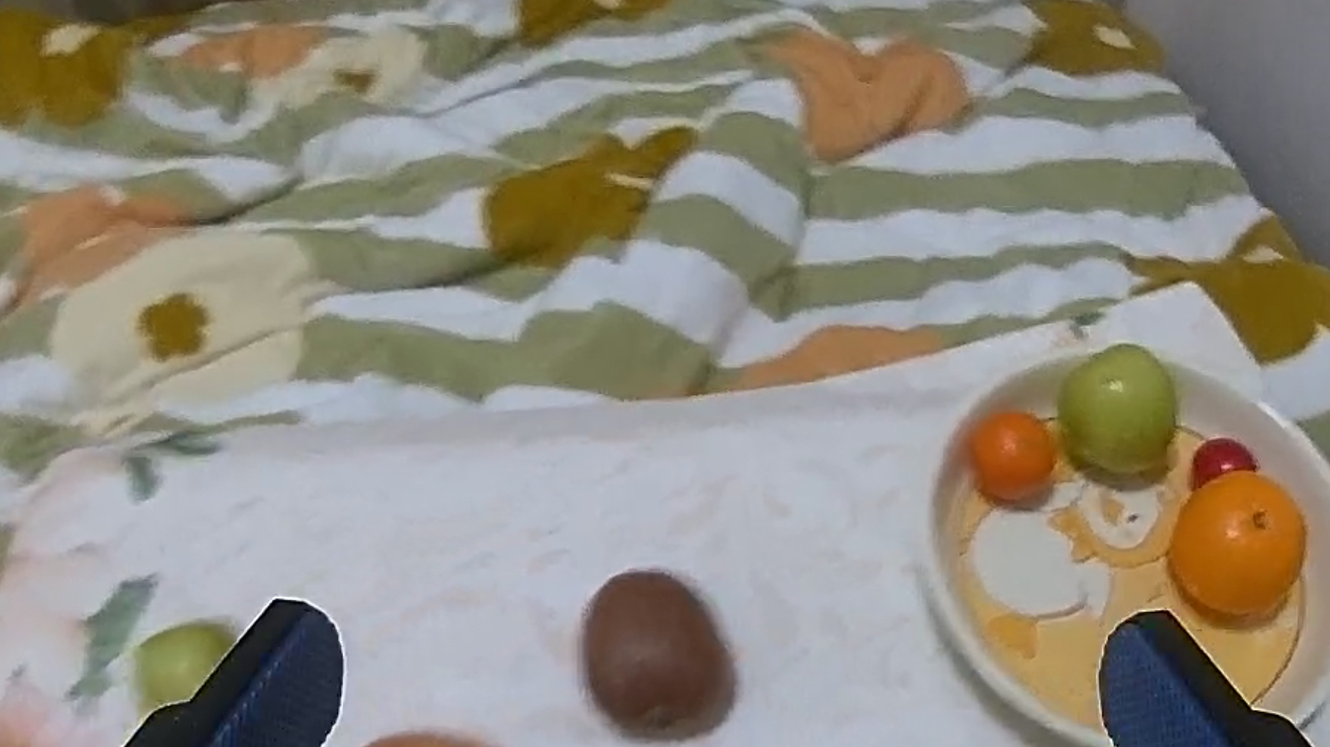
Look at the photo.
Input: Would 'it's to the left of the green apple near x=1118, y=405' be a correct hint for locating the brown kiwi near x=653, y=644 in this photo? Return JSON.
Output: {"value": "yes"}
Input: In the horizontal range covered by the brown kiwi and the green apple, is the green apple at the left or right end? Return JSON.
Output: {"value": "right"}
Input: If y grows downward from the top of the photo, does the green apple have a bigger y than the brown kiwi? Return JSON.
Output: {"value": "no"}
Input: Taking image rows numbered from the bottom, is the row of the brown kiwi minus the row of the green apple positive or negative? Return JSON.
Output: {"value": "negative"}
